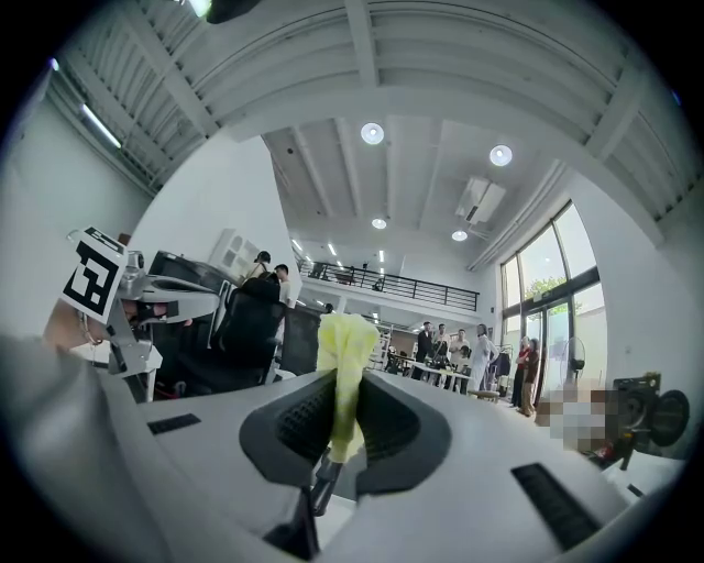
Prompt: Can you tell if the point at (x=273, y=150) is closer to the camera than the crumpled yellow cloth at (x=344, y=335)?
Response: No

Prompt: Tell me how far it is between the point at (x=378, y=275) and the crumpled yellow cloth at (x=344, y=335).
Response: Somewhere around 6.37 m.

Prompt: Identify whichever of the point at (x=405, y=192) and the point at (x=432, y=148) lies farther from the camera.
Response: I'd go with the point at (x=405, y=192).

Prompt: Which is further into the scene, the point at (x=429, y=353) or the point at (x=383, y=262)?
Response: the point at (x=383, y=262)

